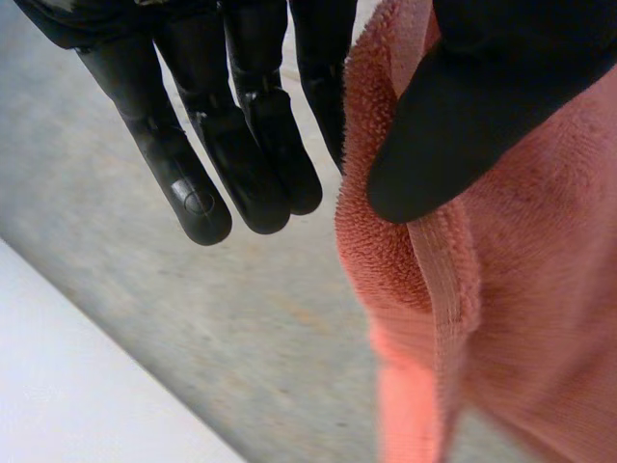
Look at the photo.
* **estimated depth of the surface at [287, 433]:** 54 cm.
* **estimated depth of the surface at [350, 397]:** 53 cm.
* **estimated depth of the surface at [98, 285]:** 69 cm.
